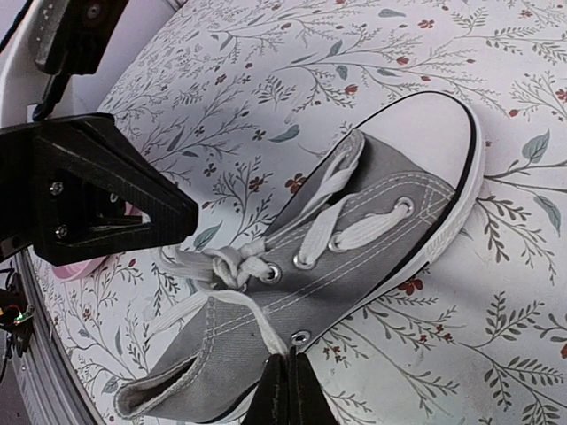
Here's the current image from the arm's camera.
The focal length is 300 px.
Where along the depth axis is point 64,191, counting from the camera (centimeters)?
10.7 centimeters

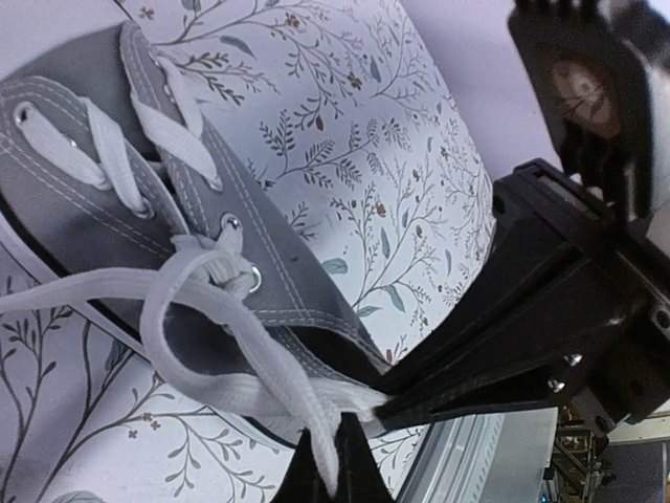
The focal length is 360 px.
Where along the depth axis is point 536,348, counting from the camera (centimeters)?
8.3 centimeters

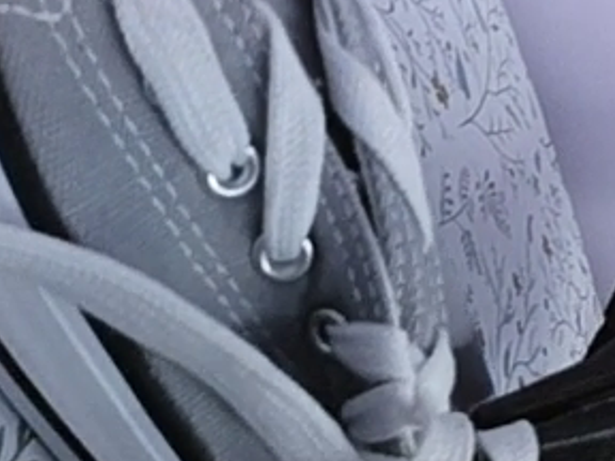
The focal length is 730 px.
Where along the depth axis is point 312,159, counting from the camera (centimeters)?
10.2 centimeters

